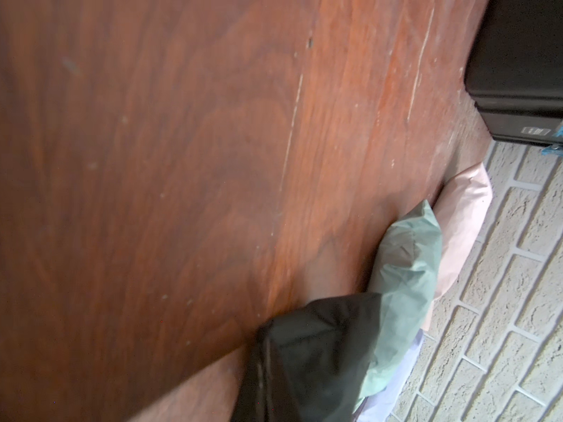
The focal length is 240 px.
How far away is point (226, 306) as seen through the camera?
8.2 centimetres

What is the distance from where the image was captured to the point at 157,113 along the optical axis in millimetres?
50

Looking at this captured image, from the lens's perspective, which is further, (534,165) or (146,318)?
(534,165)

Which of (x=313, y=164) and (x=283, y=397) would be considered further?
(x=313, y=164)

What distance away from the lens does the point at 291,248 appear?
0.331ft

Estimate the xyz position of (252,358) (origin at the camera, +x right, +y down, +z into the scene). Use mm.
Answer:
(-11, 49, 82)

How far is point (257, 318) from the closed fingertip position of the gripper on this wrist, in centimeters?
1.2

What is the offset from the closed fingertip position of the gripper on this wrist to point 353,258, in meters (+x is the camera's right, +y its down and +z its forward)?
(0.052, -0.024, 0.062)

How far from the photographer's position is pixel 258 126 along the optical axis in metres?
0.070

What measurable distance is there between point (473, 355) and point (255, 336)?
68.7 centimetres

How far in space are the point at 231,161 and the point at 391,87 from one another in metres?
0.100

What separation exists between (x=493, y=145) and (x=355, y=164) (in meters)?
0.571

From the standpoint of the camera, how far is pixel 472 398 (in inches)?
22.17

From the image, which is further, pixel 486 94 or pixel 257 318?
pixel 486 94

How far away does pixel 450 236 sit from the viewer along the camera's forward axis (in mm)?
264

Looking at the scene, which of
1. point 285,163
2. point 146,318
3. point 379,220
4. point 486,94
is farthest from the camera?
point 486,94

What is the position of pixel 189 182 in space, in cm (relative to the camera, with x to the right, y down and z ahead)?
(-2.4, -0.7, 5.9)

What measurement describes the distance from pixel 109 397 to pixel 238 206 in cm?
6.0

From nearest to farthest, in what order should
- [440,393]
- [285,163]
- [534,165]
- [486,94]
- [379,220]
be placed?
[285,163] < [379,220] < [486,94] < [534,165] < [440,393]

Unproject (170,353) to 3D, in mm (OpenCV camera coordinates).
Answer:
(-35, 42, 71)

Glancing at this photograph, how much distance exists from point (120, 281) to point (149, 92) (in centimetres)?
4.0

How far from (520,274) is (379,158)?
0.575 meters

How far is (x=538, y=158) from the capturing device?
48.1 centimetres

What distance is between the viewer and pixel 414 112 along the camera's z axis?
0.157 metres

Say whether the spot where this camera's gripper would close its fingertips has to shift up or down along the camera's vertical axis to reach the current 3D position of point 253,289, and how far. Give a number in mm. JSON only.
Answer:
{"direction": "up", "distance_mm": 24}

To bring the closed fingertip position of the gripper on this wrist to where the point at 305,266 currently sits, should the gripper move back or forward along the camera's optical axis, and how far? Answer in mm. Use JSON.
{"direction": "forward", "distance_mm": 21}

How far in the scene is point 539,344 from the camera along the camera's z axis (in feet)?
1.605
